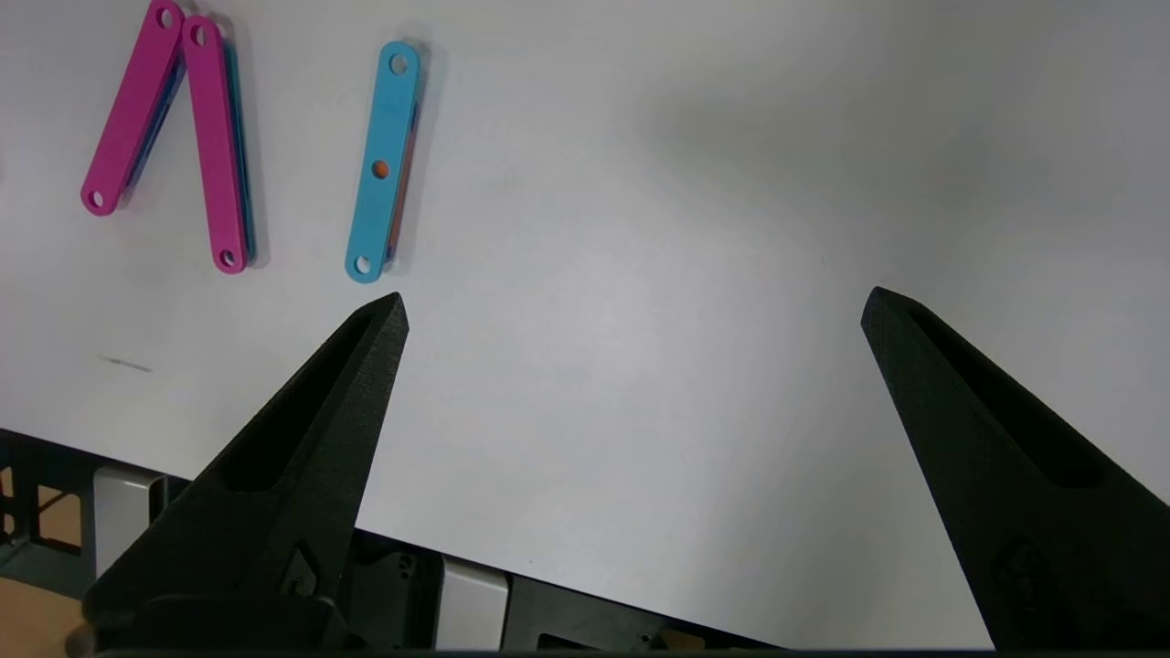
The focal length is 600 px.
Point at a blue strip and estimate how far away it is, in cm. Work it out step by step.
Pixel: (396, 85)
Endpoints: (365, 283), (404, 43)
Size in the image = sqrt((404 - 365)^2 + (283 - 43)^2) = 243 px
Physical size: about 11.8 cm
Distance = focal length * physical size / size in the image = 600 * 11.8 / 243 = 29.1 cm
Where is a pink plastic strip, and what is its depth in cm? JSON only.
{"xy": [156, 47], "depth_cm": 30.1}
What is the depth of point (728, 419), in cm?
30.8
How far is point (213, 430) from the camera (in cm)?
37.8
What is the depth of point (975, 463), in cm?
9.0
